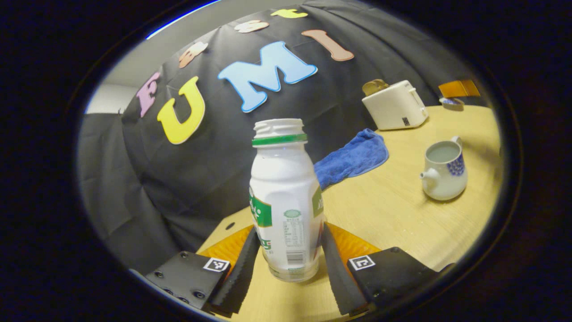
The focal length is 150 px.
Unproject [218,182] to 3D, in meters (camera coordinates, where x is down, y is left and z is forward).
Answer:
(0.097, 0.319, 0.604)

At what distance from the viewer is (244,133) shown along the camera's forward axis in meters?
0.556

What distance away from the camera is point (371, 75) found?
18.38 inches

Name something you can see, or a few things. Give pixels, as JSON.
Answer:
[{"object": "uncapped water bottle", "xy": [285, 197]}, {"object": "open teapot", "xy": [443, 167]}]

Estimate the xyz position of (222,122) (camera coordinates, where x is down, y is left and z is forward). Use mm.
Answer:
(-204, 279, 552)

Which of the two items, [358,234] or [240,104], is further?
[240,104]

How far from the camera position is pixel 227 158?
580 mm

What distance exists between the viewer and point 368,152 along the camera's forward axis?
377 millimetres

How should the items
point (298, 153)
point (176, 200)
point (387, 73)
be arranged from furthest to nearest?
point (176, 200) → point (387, 73) → point (298, 153)

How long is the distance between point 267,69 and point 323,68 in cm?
24.4

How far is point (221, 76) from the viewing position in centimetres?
51.0

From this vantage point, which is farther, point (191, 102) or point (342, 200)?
point (191, 102)

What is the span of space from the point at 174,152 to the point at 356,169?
83.7 centimetres

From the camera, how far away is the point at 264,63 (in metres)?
0.490

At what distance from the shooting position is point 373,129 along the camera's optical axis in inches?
20.66

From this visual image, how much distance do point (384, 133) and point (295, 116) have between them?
377 millimetres

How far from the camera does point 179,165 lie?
23.69 inches

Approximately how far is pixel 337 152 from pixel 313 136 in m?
0.121
